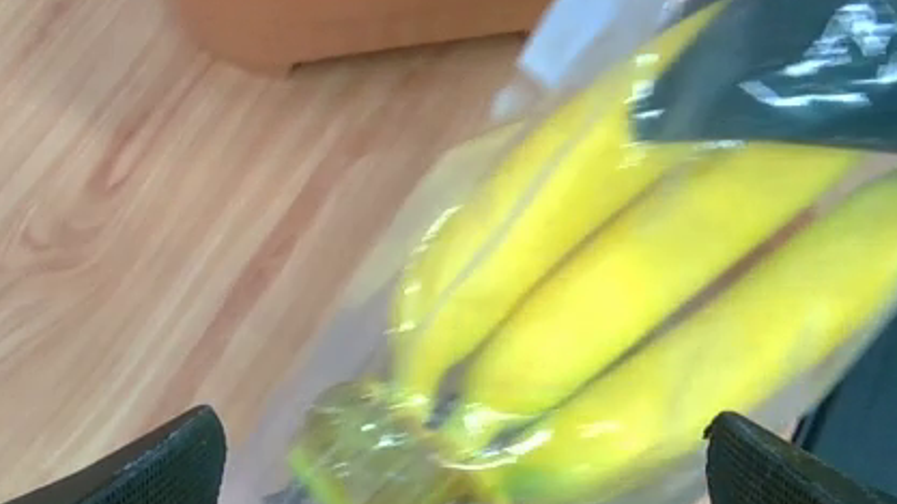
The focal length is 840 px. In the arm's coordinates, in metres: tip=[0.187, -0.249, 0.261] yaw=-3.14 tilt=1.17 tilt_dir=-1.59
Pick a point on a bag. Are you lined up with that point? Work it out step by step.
Bag: pixel (769, 102)
Going straight down, the gripper lands at: (457, 475)
Error right in the image ≈ 0.077 m
Error up in the image ≈ 0.091 m
Image right, in the arm's axes = (cos(yaw), sin(yaw)) = (cos(-3.14), sin(-3.14)) = (-1.000, -0.002)
Image up, in the arm's axes = (-sin(yaw), cos(yaw)) = (0.002, -1.000)
Move = error right × image right + error up × image up = 0.077 × (-1.000, -0.002) + 0.091 × (0.002, -1.000) = (-0.077, -0.091) m
Goal = tip + move = (0.187, -0.249) + (-0.077, -0.091) = (0.110, -0.340) m
Length of the move = √((-0.077)² + (-0.091)²) = 0.119 m
Lined up (within 0.02 m)? 0.119 ≥ 0.02, so no
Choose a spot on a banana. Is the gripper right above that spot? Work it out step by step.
Banana: pixel (827, 285)
Going straight down, the gripper lands at: (457, 475)
Error right in the image ≈ 0.103 m
Error up in the image ≈ 0.054 m
Image right, in the arm's axes = (cos(yaw), sin(yaw)) = (cos(-3.14), sin(-3.14)) = (-1.000, -0.002)
Image up, in the arm's axes = (-sin(yaw), cos(yaw)) = (0.002, -1.000)
Move = error right × image right + error up × image up = 0.103 × (-1.000, -0.002) + 0.054 × (0.002, -1.000) = (-0.103, -0.054) m
Goal = tip + move = (0.187, -0.249) + (-0.103, -0.054) = (0.084, -0.303) m
Length of the move = √((-0.103)² + (-0.054)²) = 0.116 m
Lined up (within 0.02 m)? 0.116 ≥ 0.02, so no
